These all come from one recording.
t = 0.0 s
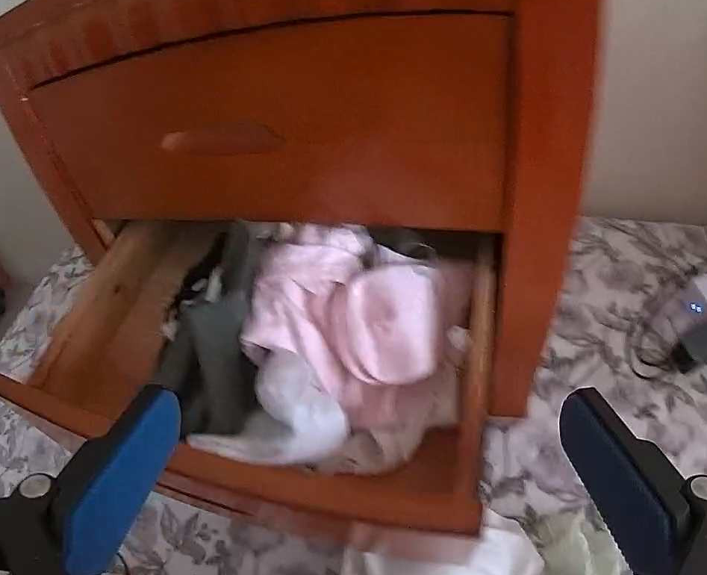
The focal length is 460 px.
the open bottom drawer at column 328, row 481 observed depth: 21.1 cm
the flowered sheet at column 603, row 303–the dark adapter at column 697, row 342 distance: 14.4 cm
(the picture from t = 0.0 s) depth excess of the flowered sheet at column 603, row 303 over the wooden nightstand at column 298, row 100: 29.2 cm
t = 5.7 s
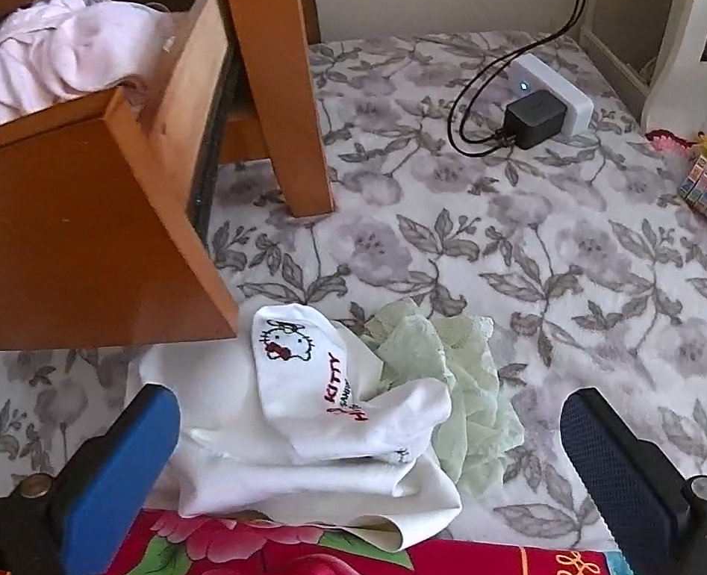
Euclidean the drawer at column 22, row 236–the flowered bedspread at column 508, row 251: 36.6 cm
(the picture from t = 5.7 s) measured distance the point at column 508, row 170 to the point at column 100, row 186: 40.4 cm
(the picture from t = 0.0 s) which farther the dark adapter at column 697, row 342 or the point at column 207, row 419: The dark adapter at column 697, row 342
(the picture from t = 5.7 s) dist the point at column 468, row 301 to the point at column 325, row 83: 35.5 cm
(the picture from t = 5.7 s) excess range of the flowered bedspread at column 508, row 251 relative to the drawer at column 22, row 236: 23.9 cm
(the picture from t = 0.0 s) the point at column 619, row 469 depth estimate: 7.8 cm
